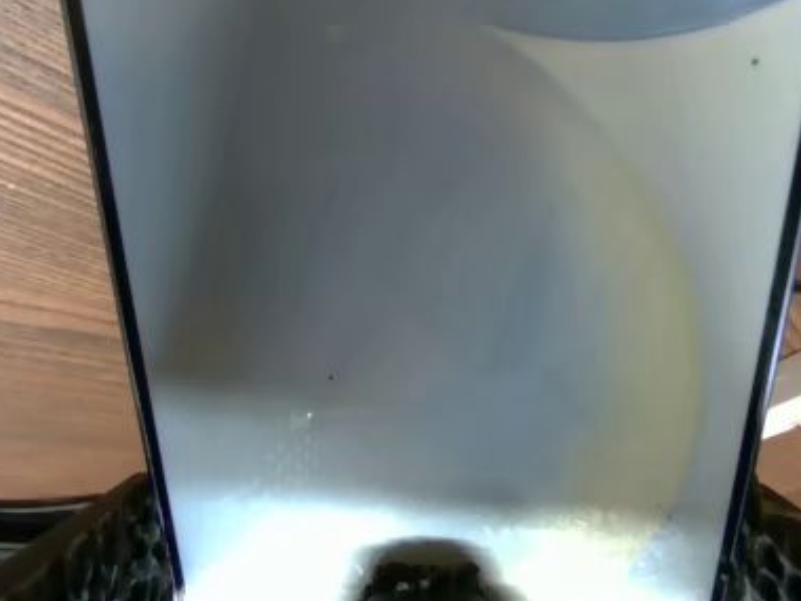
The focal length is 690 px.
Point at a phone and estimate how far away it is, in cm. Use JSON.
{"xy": [452, 100], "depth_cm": 6.7}
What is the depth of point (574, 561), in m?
0.09
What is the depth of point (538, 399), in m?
0.08
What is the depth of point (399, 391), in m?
0.08
